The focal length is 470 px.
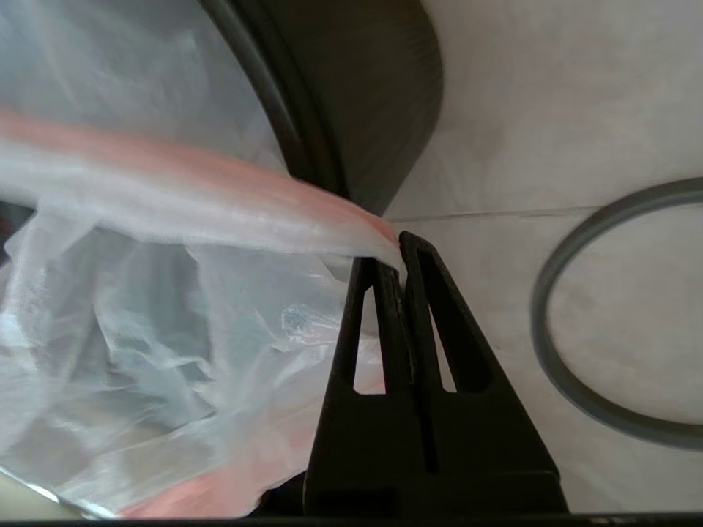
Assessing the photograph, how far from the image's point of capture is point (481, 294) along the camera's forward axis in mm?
412

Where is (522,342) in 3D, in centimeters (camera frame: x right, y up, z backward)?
(15.6, -7.3, -42.6)

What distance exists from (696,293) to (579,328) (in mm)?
92

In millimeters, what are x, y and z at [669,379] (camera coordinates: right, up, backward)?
(281, -103, -404)

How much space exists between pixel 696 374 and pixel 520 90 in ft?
0.954

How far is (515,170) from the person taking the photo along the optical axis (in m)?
0.344

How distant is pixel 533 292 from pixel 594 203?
0.302 feet

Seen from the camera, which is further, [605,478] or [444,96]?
[605,478]

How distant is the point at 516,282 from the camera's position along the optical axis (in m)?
0.394

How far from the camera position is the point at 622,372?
418 millimetres

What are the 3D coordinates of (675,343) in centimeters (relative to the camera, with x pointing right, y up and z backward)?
(27.2, -6.7, -38.5)

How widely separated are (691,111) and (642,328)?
0.186 m

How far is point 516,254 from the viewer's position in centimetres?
38.0

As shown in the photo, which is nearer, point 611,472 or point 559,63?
point 559,63

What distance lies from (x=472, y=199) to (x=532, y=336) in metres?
0.144

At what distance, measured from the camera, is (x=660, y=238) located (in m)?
0.345

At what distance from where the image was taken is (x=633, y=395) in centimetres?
42.7

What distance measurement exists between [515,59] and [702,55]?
0.347 ft

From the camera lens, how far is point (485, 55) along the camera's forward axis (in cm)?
31.0

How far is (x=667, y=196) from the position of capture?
318 mm

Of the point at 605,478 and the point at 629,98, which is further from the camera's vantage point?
the point at 605,478
